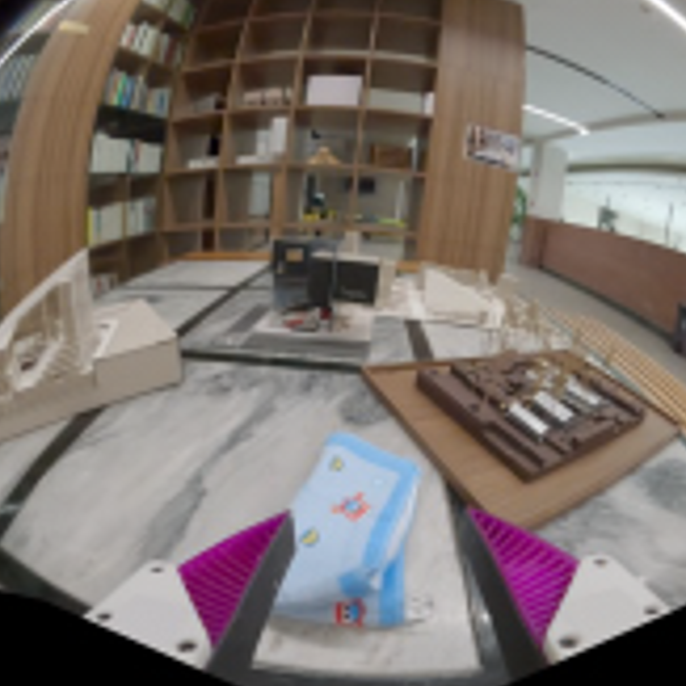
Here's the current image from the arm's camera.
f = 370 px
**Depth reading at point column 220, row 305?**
Depth: 1.11 m.

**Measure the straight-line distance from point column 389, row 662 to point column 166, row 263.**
About 3.33 m, straight-line.

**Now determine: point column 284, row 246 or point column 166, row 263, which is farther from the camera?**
I think point column 166, row 263.

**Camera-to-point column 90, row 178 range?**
Around 1.85 m.

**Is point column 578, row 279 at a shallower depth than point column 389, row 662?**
no

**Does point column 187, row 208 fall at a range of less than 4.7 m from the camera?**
yes

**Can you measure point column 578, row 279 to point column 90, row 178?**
Roughly 6.76 m.

